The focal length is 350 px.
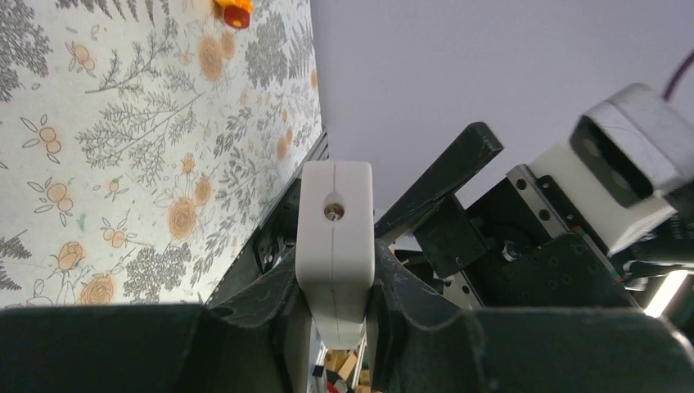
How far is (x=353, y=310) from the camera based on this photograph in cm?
11.3

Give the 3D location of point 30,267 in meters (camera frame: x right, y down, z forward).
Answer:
(-0.194, 0.041, 0.212)

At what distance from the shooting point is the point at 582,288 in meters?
0.170

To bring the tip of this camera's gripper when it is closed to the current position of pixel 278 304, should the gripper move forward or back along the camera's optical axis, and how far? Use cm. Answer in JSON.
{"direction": "back", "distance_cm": 7.0}

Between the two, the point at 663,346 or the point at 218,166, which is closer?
the point at 663,346

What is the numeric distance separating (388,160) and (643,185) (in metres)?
0.705

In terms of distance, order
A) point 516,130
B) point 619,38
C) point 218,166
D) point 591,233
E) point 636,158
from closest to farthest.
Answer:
point 636,158
point 591,233
point 218,166
point 619,38
point 516,130

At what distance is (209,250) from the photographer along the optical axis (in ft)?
1.300

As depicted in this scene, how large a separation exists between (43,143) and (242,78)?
10.36 inches

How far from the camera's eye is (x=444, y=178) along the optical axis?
201 mm

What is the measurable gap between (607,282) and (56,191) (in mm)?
318

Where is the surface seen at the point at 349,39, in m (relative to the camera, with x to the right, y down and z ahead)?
(0.002, -0.325, 0.710)

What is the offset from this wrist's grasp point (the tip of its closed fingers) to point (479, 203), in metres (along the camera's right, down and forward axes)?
(0.085, -0.017, 0.073)

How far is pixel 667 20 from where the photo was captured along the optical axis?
0.582 metres

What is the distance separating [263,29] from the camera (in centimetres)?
48.6

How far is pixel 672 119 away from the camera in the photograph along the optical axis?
0.133 metres

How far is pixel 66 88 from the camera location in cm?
22.5

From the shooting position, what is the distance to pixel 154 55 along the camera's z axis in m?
0.296

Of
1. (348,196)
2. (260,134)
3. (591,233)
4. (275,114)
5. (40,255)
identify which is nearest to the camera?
(348,196)

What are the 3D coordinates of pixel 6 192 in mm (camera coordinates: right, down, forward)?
(-194, -4, 198)

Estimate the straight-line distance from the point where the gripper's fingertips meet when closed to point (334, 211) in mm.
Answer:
52

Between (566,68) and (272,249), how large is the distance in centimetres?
63.0

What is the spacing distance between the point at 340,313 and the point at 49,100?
0.758ft

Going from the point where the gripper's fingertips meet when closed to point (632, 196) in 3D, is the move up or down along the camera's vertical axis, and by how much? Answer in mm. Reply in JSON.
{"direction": "up", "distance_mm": 21}

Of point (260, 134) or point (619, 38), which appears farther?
point (619, 38)

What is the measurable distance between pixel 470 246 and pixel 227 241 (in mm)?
314

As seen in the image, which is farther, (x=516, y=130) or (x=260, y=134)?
(x=516, y=130)
